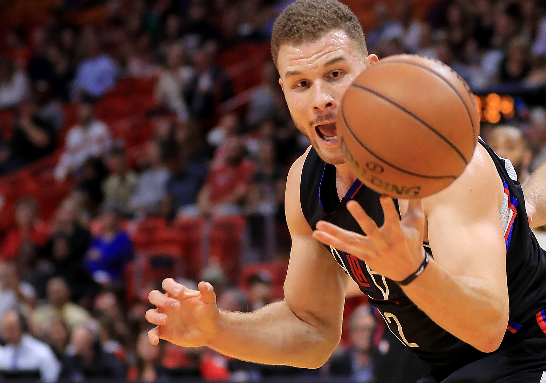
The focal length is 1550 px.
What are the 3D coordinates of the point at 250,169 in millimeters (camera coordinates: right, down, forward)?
(-269, -262, 18266)

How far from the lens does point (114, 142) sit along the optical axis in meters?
23.2

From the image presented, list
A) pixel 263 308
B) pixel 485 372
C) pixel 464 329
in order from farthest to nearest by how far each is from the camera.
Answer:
pixel 263 308
pixel 485 372
pixel 464 329

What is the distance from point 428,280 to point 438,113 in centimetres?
43

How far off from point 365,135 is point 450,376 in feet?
4.15

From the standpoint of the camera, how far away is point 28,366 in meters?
13.6

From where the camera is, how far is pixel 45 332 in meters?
15.3

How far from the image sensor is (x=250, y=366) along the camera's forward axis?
12297 millimetres

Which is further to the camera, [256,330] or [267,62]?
[267,62]

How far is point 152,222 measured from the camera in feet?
59.4

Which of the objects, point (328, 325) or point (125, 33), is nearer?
point (328, 325)

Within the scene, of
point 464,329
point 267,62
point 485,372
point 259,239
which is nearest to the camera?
point 464,329

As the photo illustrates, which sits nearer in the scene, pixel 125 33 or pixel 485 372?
pixel 485 372

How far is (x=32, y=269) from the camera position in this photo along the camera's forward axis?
1786cm

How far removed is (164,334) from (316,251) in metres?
0.91

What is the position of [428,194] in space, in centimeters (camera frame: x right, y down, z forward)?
(40, 1, 395)

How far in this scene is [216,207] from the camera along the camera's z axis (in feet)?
57.4

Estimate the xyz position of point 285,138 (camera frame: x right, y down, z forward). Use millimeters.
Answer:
(148, -617, 18082)

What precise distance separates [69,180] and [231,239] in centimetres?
618

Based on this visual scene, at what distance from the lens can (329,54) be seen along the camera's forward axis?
5.08 metres

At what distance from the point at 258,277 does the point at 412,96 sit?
33.5ft

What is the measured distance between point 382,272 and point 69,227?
14709mm

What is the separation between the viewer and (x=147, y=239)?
17.8 m
